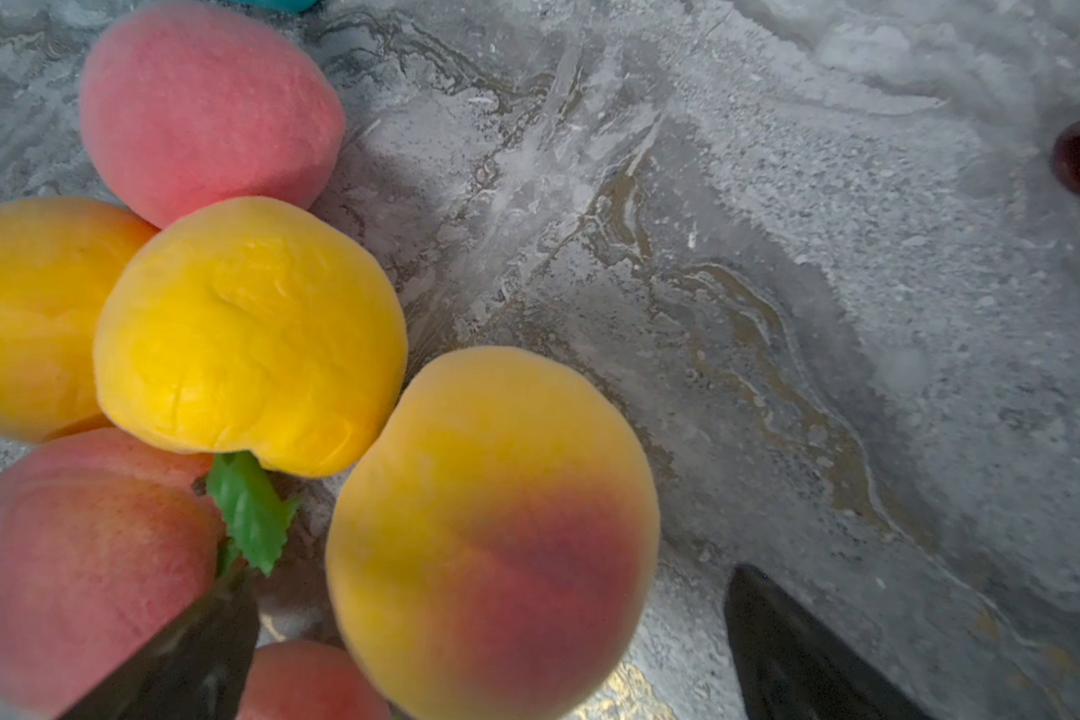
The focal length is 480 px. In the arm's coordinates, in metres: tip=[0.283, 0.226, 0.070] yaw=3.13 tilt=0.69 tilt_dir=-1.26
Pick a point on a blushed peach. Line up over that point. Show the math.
Blushed peach: at (491, 540)
Spot straight below the gripper: (499, 596)
Gap right in the image ≈ 0.001 m
Gap up in the image ≈ 0.012 m
Image right, in the arm's axes = (cos(yaw), sin(yaw)) = (cos(3.13), sin(3.13)) = (-1.000, 0.012)
Image up, in the arm's axes = (-sin(yaw), cos(yaw)) = (-0.012, -1.000)
Move = gap right * image right + gap up * image up = 0.001 * (-1.000, 0.012) + 0.012 * (-0.012, -1.000) = (-0.001, -0.012) m
Target = tip + move = (0.283, 0.226) + (-0.001, -0.012) = (0.282, 0.214) m
Distance to move = sqrt((-0.001)^2 + (-0.012)^2) = 0.012 m
Lined up before the move (within 0.02 m)? 0.012 < 0.02, so yes
